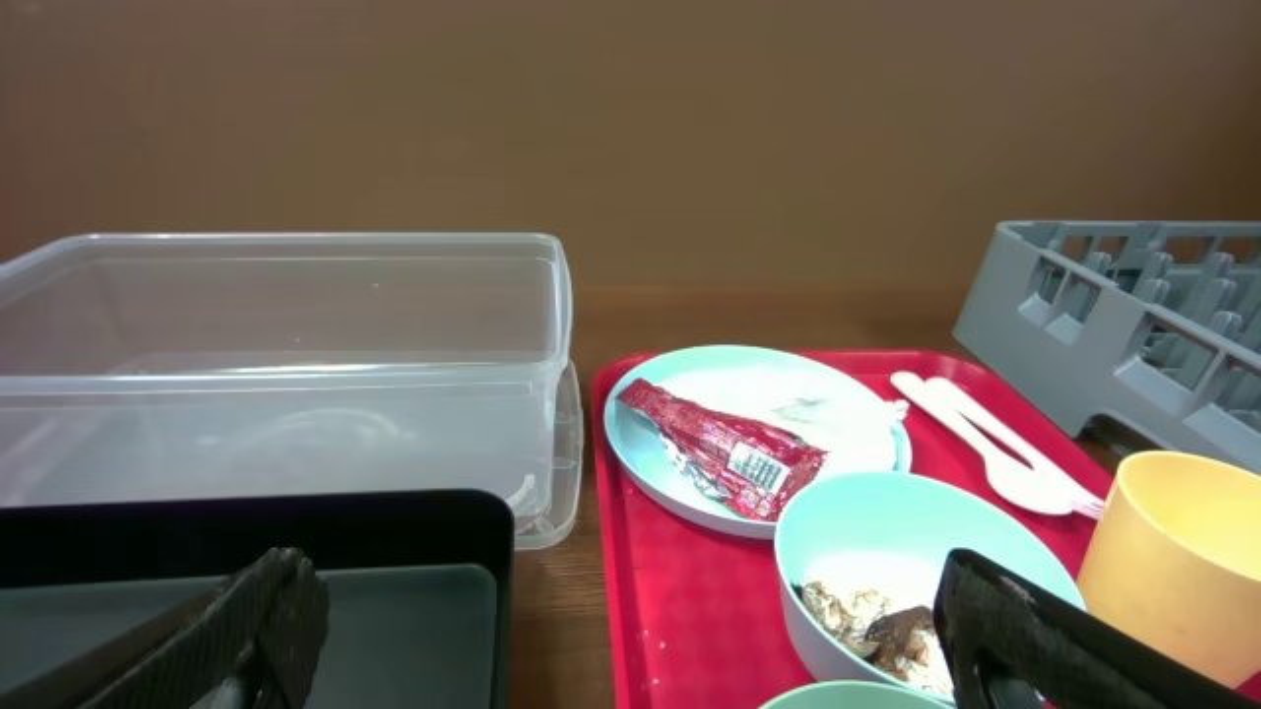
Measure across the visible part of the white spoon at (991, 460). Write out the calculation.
Physical size ≈ 14.1 cm
Edges: (893, 384), (1061, 515)
Apparent size = √((1061 − 893)² + (515 − 384)²) = 213 px
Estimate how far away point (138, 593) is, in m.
0.290
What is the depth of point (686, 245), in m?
0.625
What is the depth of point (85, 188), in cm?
53.8
